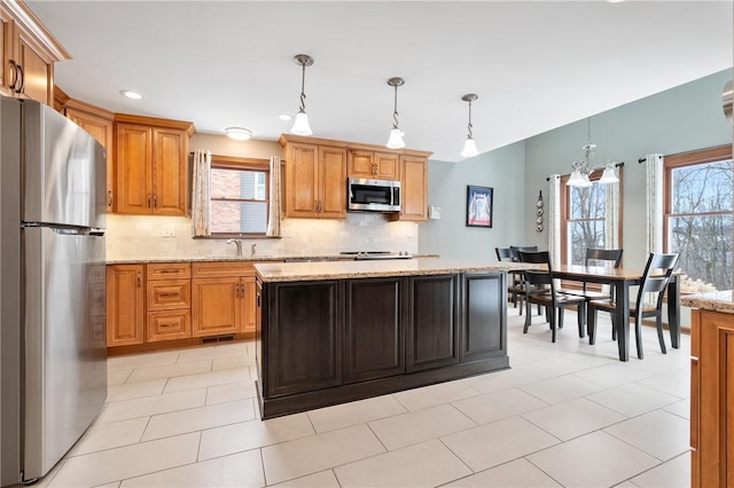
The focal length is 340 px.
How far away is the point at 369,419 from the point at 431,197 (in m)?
4.19

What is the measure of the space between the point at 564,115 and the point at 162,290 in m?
4.54

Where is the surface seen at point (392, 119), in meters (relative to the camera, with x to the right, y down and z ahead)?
(0.28, -1.37, 3.71)

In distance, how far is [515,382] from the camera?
2.68 m

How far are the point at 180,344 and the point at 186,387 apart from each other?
1.20 meters

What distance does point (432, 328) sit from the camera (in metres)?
2.63

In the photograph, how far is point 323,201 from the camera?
449cm

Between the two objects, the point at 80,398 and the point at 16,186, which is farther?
the point at 80,398

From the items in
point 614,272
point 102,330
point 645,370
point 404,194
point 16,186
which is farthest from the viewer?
point 404,194

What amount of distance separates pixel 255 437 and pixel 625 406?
2.41 metres

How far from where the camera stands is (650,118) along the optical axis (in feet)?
14.8

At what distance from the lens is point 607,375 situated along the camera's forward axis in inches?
111

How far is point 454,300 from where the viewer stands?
270 cm

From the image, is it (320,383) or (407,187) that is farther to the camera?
(407,187)

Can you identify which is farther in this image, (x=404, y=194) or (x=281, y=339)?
(x=404, y=194)

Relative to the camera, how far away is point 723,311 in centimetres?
109

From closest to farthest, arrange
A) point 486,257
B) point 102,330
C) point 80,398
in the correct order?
1. point 80,398
2. point 102,330
3. point 486,257

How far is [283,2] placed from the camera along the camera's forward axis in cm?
190

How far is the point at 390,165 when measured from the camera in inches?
193

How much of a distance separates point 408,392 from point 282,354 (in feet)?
3.25

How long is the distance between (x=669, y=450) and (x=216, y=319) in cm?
374

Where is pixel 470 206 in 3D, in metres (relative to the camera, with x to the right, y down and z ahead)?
(1.84, -0.66, 5.98)

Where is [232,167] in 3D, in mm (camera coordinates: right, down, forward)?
(-1725, -976, 4328)
